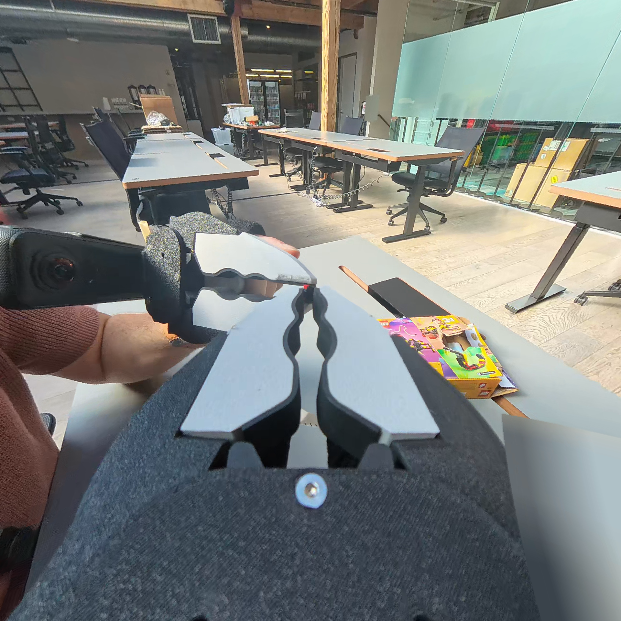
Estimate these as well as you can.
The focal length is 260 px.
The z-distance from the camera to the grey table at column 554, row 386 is 0.415 m.
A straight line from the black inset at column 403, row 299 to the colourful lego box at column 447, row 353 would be 0.213 m long.
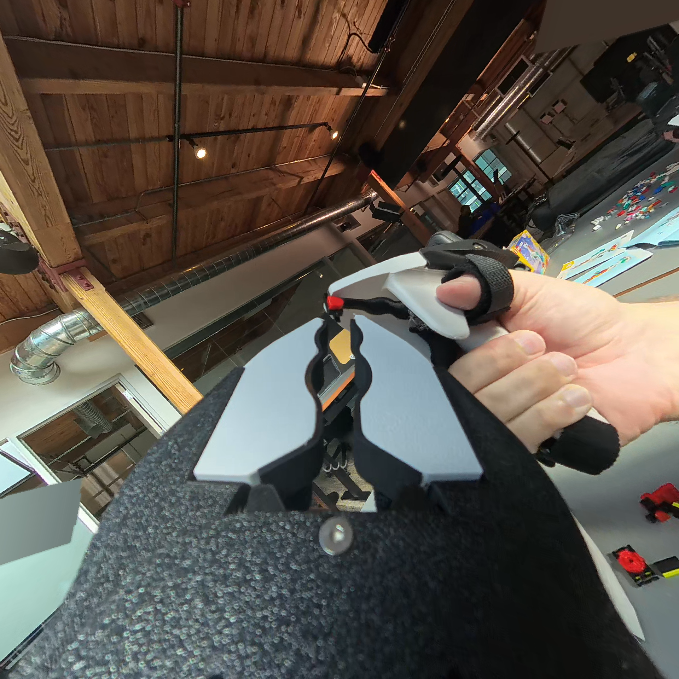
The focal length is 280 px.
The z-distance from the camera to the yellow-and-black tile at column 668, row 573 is 0.219 m.
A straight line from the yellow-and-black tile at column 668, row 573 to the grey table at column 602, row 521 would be 0.061 m long.
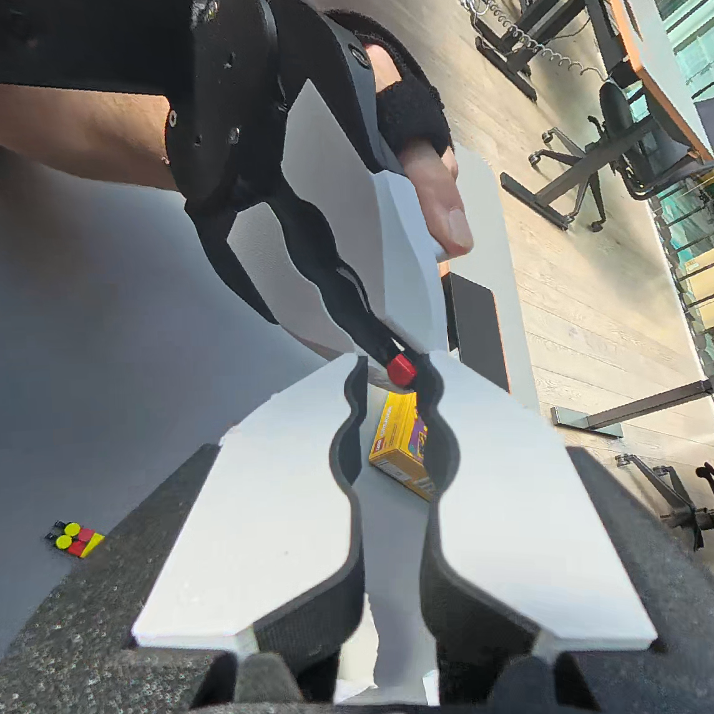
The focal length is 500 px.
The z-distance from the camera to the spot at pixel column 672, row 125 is 2.187 m.
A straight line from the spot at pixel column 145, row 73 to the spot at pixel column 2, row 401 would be 0.239 m long.
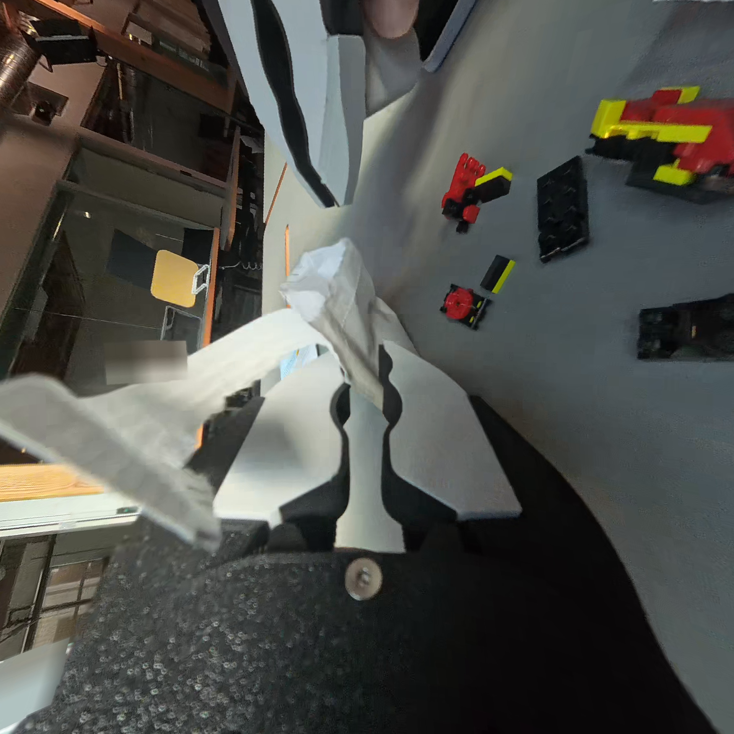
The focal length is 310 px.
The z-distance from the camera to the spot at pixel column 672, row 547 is 0.089 m.
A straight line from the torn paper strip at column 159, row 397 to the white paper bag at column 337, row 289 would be 0.078 m long.
